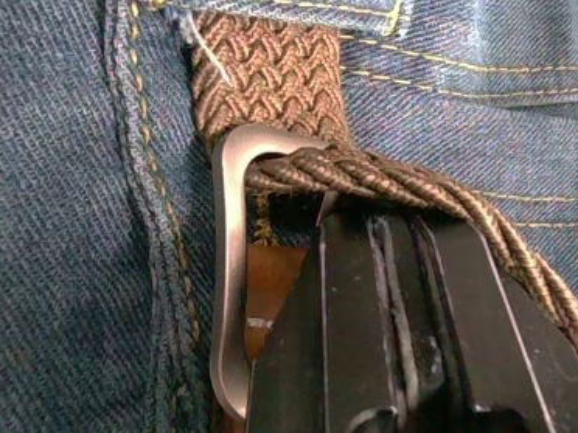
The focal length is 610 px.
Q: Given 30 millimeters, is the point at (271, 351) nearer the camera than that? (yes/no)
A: No
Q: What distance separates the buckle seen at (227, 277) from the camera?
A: 85 millimeters
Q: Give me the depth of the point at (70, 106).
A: 85 millimeters
